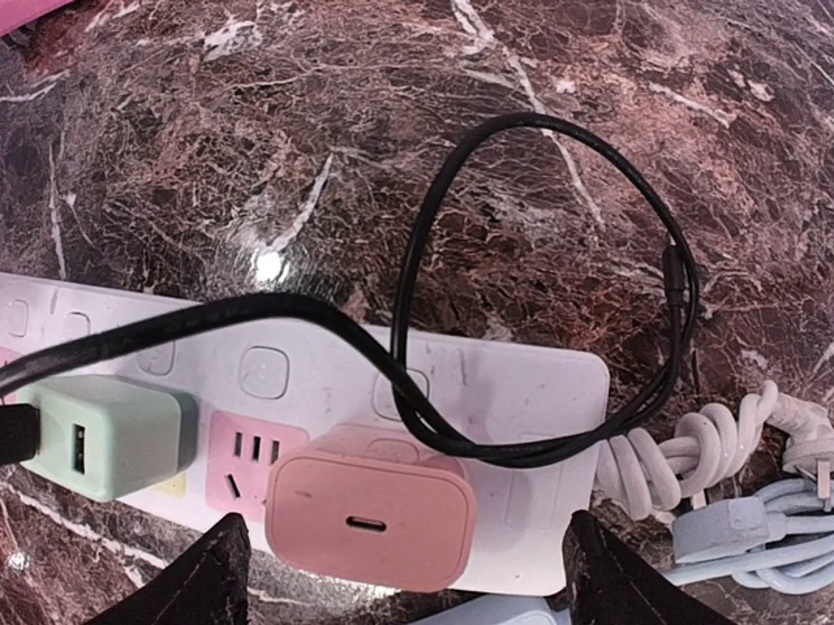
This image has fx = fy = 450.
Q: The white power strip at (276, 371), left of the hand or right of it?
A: Left.
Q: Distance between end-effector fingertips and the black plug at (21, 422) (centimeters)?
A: 10 cm.
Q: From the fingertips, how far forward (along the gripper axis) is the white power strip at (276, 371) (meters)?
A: 0.05 m.
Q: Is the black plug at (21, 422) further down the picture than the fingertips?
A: No.
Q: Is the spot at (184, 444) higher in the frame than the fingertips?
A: Yes.
